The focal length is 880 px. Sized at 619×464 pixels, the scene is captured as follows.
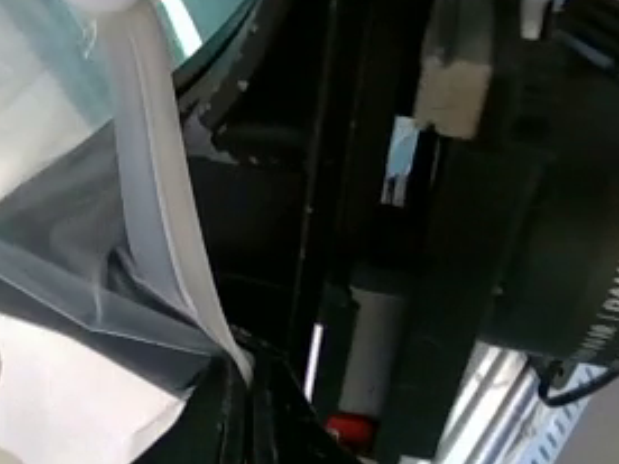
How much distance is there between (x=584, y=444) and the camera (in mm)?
622

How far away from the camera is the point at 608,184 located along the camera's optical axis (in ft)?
0.401

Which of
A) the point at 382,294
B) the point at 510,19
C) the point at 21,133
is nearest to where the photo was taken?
the point at 510,19

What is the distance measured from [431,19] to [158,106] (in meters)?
0.059

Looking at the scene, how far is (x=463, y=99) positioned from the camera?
3.80 inches

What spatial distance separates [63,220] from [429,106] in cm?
9.0

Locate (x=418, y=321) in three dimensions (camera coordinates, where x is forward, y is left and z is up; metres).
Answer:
(0.124, -0.015, -0.013)

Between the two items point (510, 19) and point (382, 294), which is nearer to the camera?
point (510, 19)

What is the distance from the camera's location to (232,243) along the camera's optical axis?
0.152 m

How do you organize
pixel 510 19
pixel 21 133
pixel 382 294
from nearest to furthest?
pixel 510 19, pixel 382 294, pixel 21 133

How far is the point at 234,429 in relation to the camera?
0.348 feet

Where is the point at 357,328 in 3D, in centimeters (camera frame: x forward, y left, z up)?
(13.3, -0.7, -1.5)

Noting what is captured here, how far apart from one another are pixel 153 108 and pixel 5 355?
18.9 cm

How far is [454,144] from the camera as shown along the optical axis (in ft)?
0.337

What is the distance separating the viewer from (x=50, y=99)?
28.2 centimetres

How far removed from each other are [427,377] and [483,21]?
0.055 metres

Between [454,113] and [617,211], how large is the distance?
38 mm

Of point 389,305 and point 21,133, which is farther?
point 21,133

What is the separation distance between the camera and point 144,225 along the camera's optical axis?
153 mm

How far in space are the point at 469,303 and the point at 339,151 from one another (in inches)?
1.08

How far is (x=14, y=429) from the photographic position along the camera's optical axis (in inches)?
12.36

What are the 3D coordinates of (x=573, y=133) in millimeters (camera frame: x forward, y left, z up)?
(123, -36, 14)

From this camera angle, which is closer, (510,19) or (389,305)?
(510,19)
